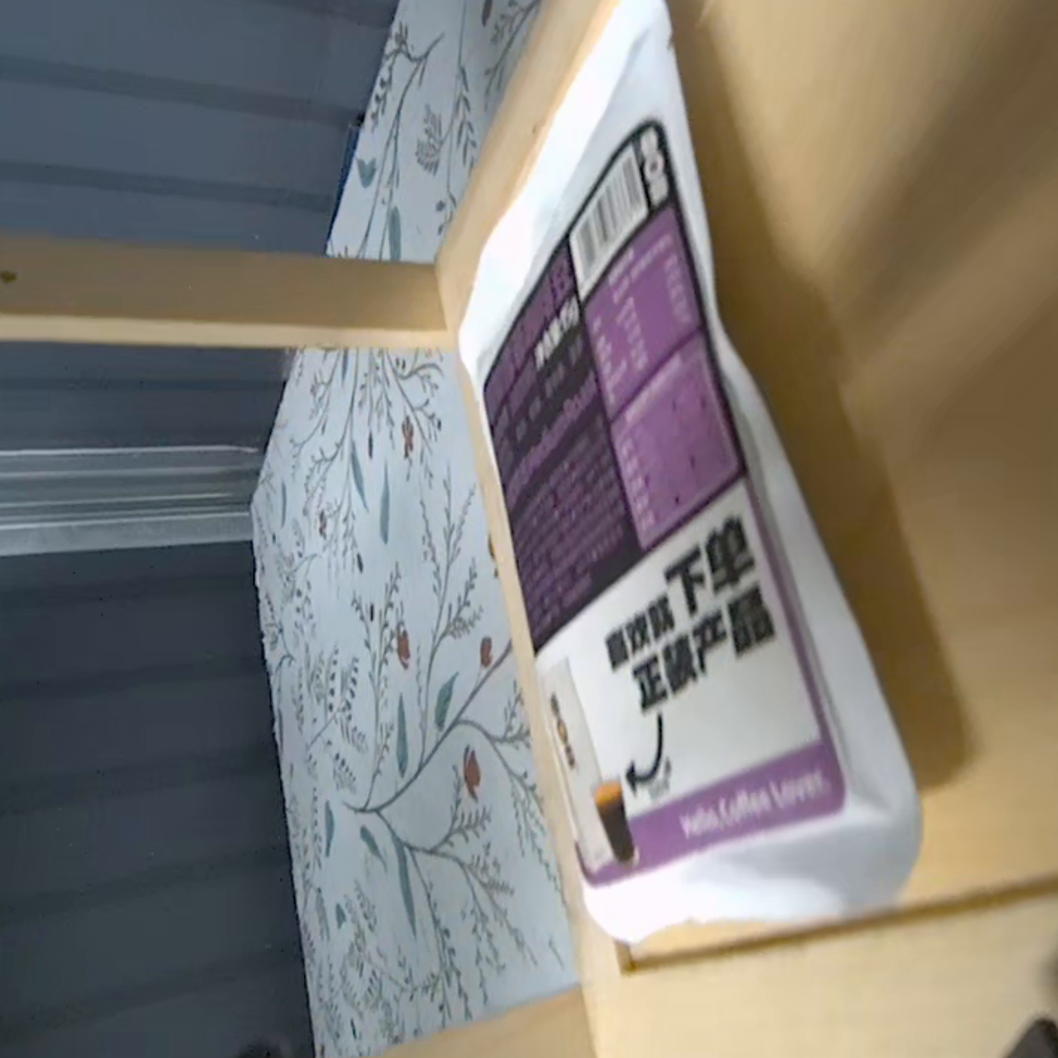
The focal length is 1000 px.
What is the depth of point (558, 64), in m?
0.193
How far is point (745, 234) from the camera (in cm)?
14.6
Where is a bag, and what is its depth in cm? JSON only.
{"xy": [733, 757], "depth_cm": 13.6}
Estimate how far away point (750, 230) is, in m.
0.145
